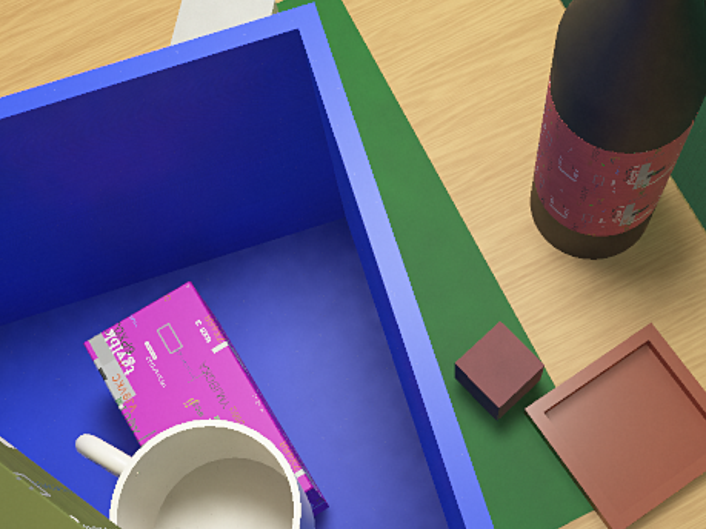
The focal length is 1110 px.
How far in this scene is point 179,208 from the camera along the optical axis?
2.028ft

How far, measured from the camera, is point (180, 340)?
596mm

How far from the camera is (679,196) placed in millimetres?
686

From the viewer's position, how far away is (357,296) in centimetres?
67.9

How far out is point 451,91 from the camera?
0.72m

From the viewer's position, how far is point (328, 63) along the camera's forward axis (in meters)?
0.49

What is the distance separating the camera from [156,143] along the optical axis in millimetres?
548

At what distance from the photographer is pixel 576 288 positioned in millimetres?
672

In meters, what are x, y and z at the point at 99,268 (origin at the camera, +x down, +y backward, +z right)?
(0.003, -0.659, -0.148)

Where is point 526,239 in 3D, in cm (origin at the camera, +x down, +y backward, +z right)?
(-1.6, -68.6, 10.8)

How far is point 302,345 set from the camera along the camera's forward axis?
2.202 ft

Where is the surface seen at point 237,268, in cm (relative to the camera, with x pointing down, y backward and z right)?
(0.3, -69.2, -7.1)
